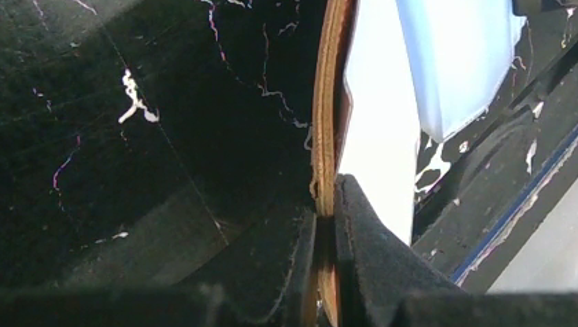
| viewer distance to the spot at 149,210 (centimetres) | 15.5 |
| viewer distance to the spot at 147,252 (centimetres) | 16.1 |
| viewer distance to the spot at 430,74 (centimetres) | 17.5 |
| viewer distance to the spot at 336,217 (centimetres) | 11.6 |
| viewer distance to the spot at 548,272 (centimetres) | 48.4 |
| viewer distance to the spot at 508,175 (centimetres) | 32.5 |
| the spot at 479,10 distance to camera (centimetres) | 18.1 |
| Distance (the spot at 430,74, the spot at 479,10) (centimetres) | 2.9 |
